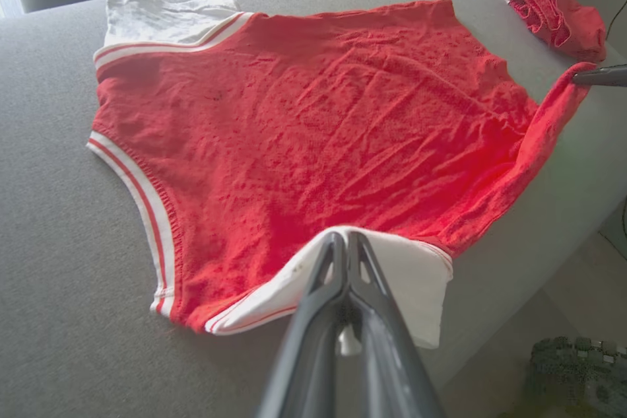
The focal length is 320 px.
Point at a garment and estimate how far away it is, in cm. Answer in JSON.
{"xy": [290, 127], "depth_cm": 28.3}
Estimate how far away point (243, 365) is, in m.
0.198
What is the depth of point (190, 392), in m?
0.185
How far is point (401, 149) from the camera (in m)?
0.300
